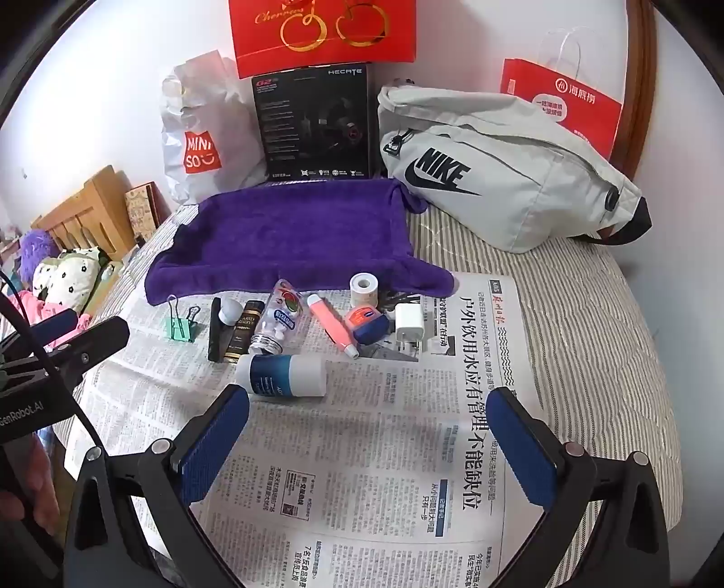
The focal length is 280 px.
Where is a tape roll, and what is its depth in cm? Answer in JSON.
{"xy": [363, 284], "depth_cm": 28.7}
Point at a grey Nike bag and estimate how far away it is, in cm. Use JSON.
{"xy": [491, 160], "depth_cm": 29.4}
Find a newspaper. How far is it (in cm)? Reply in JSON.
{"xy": [385, 481], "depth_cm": 18.2}
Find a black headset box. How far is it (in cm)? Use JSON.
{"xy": [317, 115], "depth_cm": 39.6}
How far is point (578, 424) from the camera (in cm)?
19.5
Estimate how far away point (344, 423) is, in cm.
20.4
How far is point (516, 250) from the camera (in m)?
0.347
